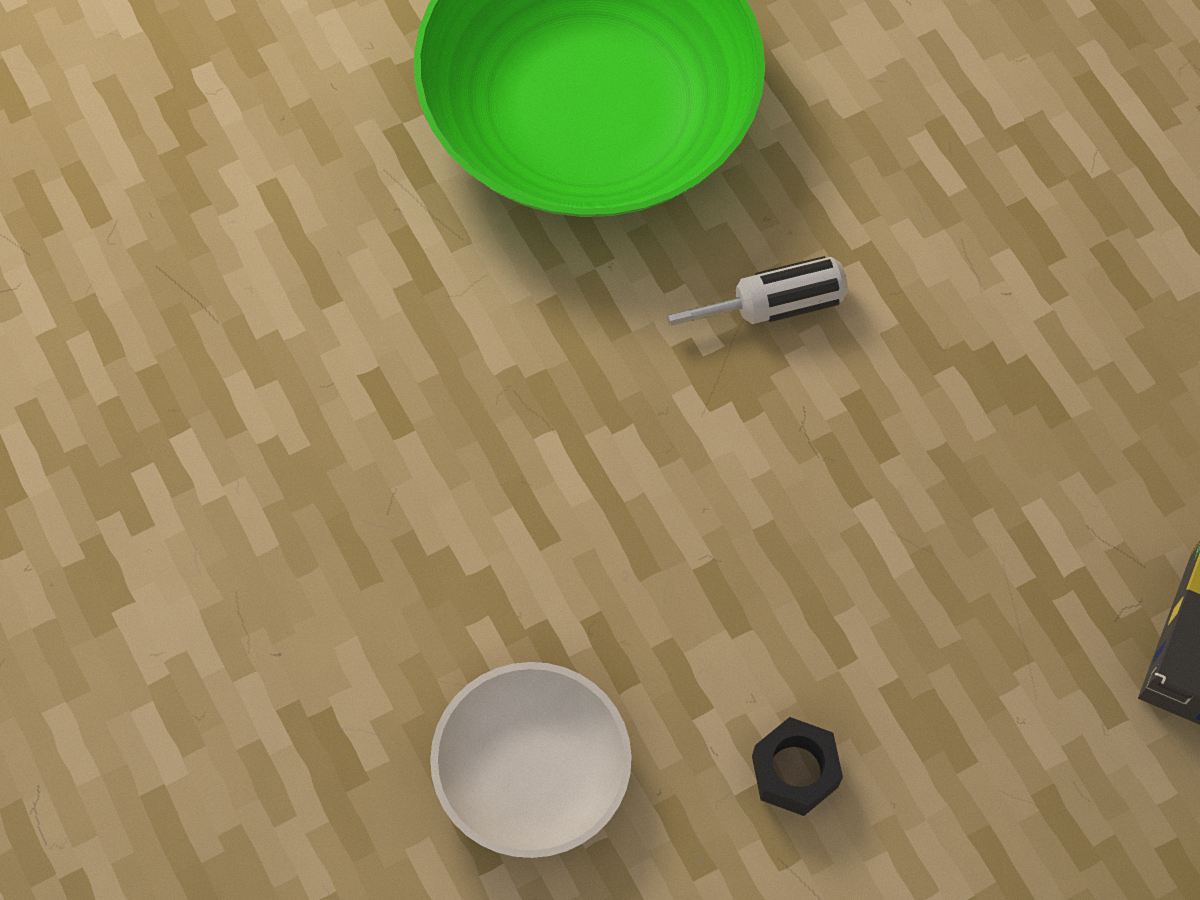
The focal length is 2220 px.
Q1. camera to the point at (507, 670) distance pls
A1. 0.895 m

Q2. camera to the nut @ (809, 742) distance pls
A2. 0.894 m

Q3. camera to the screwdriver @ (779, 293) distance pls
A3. 0.963 m

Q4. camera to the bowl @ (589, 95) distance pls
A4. 1.020 m

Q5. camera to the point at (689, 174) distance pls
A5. 0.985 m

